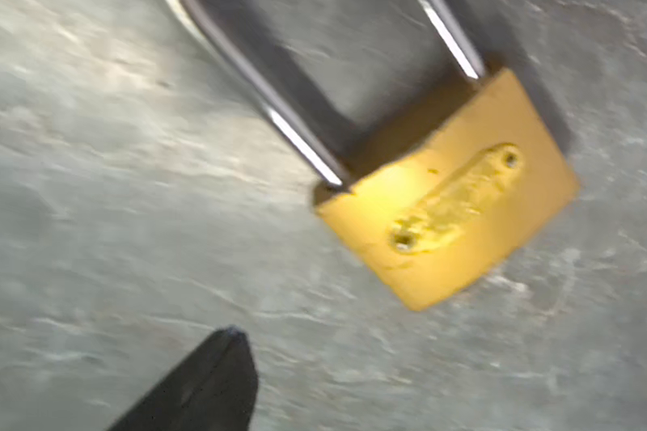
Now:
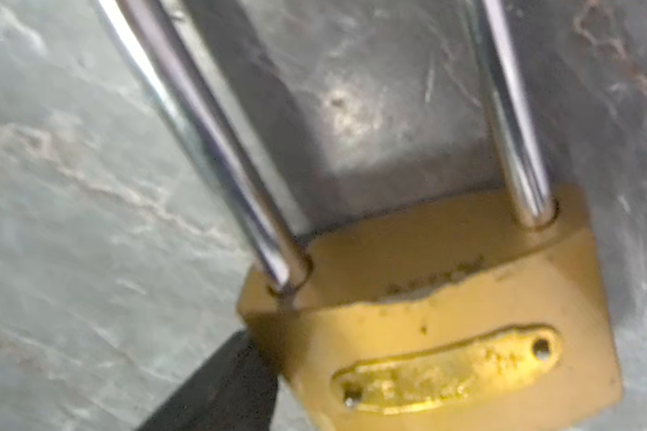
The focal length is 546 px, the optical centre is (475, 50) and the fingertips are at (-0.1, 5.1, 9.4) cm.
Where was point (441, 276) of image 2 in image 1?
[430, 128]
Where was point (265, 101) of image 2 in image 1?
[289, 69]
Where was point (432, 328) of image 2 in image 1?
[437, 168]
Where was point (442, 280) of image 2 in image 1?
[431, 130]
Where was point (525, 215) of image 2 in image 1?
[471, 79]
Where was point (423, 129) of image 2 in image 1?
[391, 53]
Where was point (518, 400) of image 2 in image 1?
[510, 206]
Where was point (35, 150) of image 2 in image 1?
[148, 160]
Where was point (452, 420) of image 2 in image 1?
[474, 237]
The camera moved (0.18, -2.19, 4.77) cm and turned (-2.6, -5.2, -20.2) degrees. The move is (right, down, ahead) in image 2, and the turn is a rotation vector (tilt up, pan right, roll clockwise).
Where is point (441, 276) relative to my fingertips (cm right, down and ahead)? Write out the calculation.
Same point in image 1: (430, 128)
Lens distortion: small
With the camera's turn undone = (430, 128) rotated by (2.6, 5.2, 20.2) degrees = (459, 92)
Disparity in y = 92 - 276 = -184 px
Pixels from centre = 92 - 50 = 42 px
Depth = (focal length · move down - pixels from centre · move ahead) / disparity = (546 · (-2.19) - 42 · 4.77) / (-184) = (-1195.74 - 200.34) / (-184) = -1396.08 / (-184) = 7.6 cm
Right of the camera ≈ -0.5 cm
Down from the camera ≈ 2.9 cm
Offset = (right, down, depth) - fingertips = (-0.5, 2.9, 7.6) - (-0.1, 5.1, 9.4) = (-0.4, -2.2, -1.8) cm
Would closing now pinch that exact spot? no
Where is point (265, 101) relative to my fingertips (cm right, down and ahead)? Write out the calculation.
Same point in image 1: (289, 69)
Lens distortion: small
With the camera's turn undone = (289, 69) rotated by (2.6, 5.2, 20.2) degrees = (351, -11)
Disparity in y = -11 - 101 = -112 px
Pixels from centre = -11 - 50 = -61 px
Depth = (focal length · move down - pixels from centre · move ahead) / disparity = (546 · (-2.19) - (-61) · 4.77) / (-112) = (-1195.74 - (-290.97)) / (-112) = -904.77 / (-112) = 8.1 cm
Right of the camera = (x - centre x) · depth / focal length = (265 - 475) · 8.1 / 546 = -3.1 cm
Down from the camera = (y - centre y) · depth / focal length = (101 - 50) · 8.1 / 546 = 0.8 cm
Offset = (right, down, depth) - fingertips = (-3.1, 0.8, 8.1) - (-0.1, 5.1, 9.4) = (-3.0, -4.3, -1.3) cm
Would closing now pinch that exact spot? no
